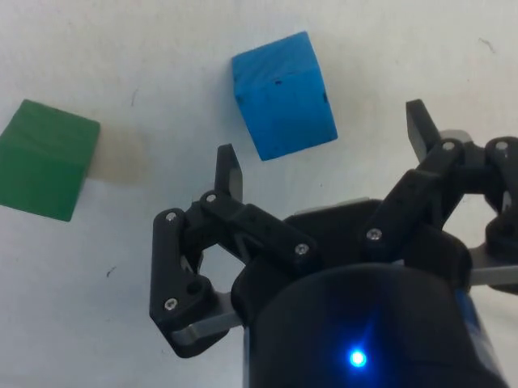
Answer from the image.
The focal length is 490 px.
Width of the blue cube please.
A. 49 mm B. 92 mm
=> A
